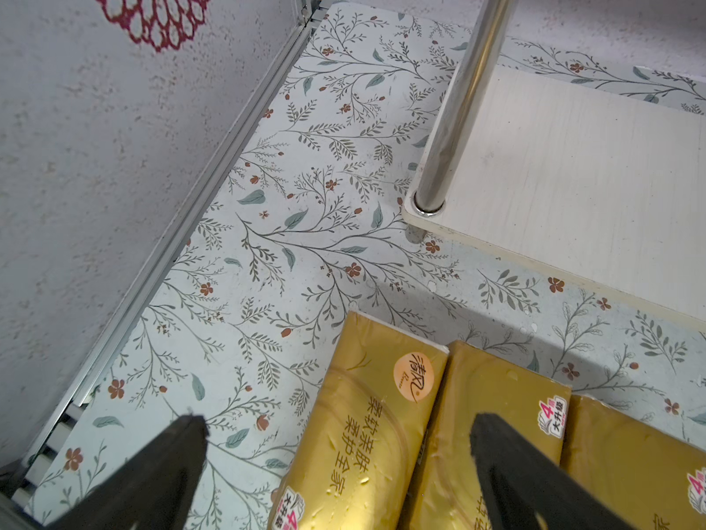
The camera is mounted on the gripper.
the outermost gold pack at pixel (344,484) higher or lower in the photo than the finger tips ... lower
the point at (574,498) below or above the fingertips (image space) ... below
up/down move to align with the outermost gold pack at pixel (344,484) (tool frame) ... down: 4.6 inches
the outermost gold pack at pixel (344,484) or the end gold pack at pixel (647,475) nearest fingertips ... outermost gold pack
